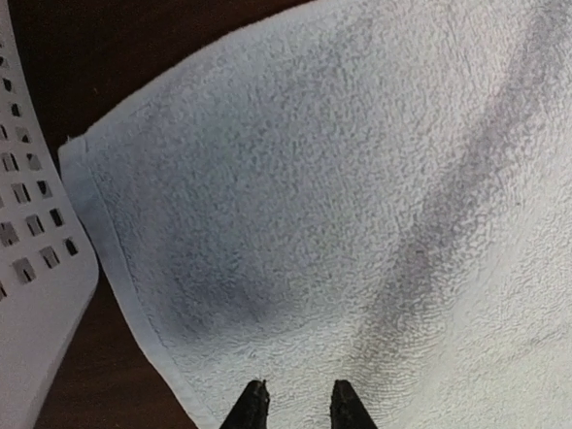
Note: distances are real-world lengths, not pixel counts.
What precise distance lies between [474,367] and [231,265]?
0.116 m

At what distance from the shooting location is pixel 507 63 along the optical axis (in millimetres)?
89

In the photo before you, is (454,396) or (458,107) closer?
(458,107)

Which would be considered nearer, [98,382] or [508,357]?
[508,357]

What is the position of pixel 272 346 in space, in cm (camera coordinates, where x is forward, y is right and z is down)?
(12.3, -0.6, 5.2)

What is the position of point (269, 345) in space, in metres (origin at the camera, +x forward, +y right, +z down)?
(0.123, -0.007, 0.052)

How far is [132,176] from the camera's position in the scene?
0.362 feet

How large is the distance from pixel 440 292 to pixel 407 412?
0.066 metres

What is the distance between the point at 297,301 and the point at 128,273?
6.9 centimetres

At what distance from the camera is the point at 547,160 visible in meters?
0.096

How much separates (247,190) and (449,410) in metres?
0.141

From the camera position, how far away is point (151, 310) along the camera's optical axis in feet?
0.405

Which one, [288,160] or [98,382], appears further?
[98,382]

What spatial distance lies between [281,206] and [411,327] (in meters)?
0.069

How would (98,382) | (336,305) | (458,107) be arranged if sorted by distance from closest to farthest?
(458,107), (336,305), (98,382)

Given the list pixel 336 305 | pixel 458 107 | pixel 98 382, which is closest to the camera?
pixel 458 107

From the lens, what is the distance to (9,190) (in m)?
0.071

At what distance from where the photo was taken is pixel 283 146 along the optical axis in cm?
10.4

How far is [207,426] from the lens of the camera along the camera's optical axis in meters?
0.140

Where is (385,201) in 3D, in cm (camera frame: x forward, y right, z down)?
(10.5, 3.3, -0.4)

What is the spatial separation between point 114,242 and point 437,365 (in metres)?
0.144

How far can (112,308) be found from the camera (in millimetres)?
126

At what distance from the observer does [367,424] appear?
0.211 ft
